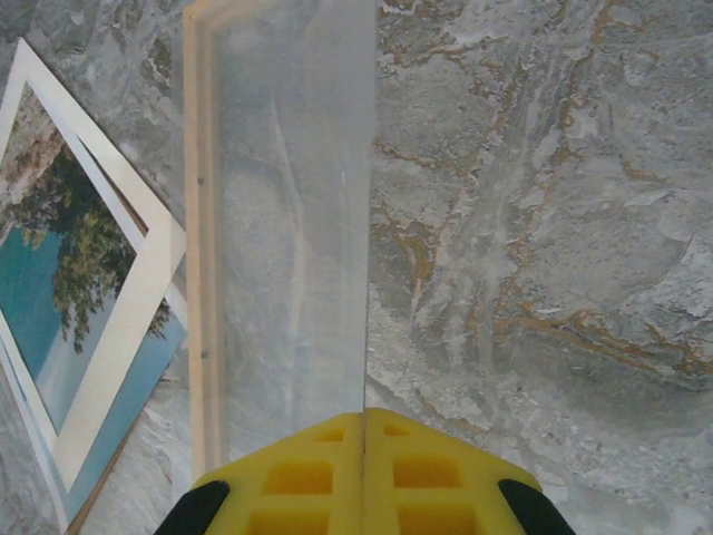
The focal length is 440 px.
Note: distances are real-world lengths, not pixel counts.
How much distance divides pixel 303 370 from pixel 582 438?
15.2cm

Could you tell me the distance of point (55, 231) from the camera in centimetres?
44.8

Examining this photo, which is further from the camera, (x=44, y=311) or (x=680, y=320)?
(x=44, y=311)

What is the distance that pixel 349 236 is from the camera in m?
0.25

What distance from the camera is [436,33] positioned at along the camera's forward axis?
0.22m

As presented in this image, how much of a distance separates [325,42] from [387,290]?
15.3 cm

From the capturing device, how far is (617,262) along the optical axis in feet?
0.57

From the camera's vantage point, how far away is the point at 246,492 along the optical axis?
0.06 metres

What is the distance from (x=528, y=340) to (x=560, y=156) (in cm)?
8.2

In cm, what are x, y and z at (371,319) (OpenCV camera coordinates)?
(0.7, 2.8, 23.8)

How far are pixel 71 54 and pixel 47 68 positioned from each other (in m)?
0.05

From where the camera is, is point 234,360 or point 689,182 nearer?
point 689,182

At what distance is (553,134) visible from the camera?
0.19 meters

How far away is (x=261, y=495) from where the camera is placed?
0.06 metres

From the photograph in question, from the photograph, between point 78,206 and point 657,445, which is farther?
point 78,206

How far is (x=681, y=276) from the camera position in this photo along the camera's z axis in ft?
0.54

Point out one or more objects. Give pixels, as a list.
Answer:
- clear pane (295, 223)

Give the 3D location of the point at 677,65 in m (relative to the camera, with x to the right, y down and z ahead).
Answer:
(0.123, -0.078, 0.165)
